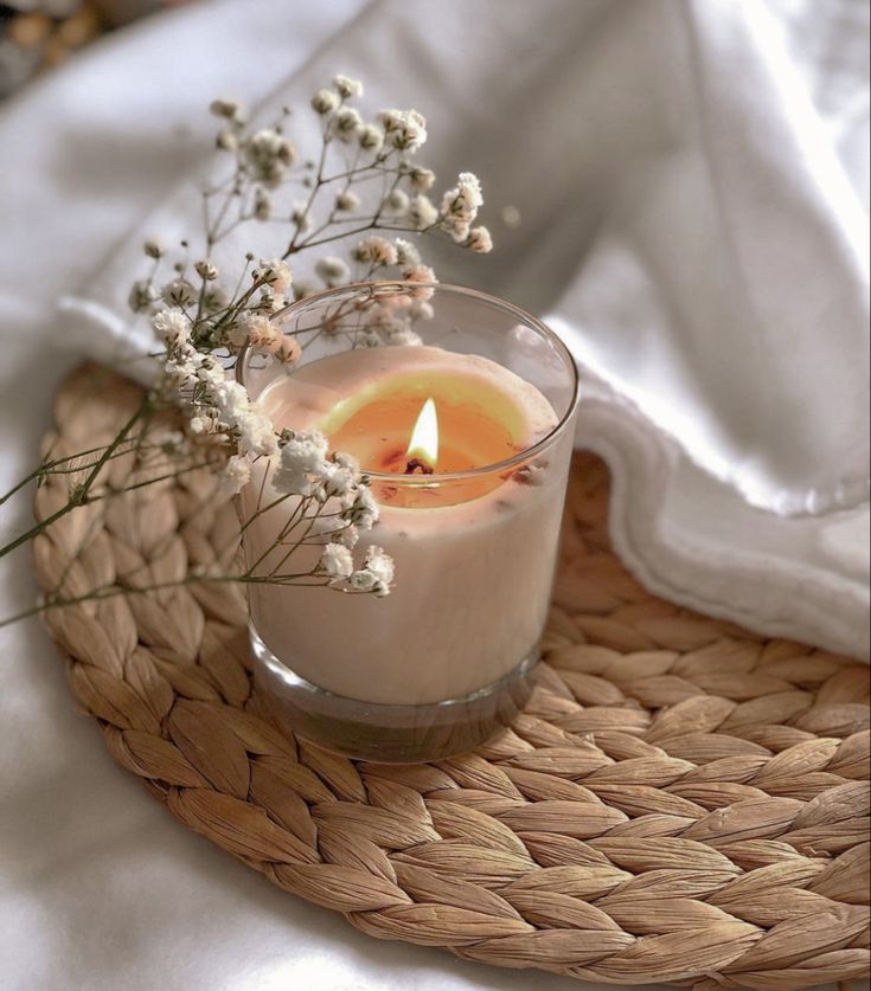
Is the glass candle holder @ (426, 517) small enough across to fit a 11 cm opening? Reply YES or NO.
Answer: YES
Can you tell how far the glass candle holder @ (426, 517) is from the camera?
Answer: 44.3 cm
